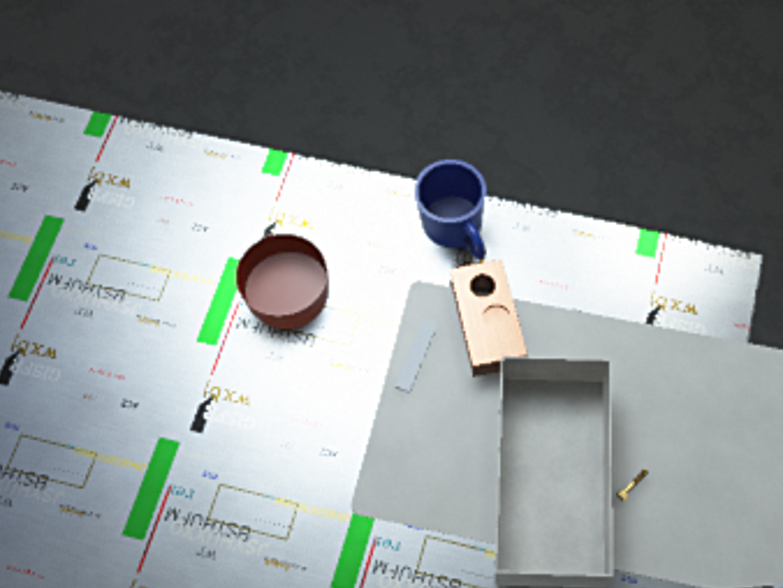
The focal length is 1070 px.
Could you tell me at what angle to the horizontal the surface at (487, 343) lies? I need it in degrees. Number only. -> 0
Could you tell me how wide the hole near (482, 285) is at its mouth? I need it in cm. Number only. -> 3
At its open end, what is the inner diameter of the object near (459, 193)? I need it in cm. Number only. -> 6
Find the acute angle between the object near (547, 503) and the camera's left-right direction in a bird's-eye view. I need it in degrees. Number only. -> 86
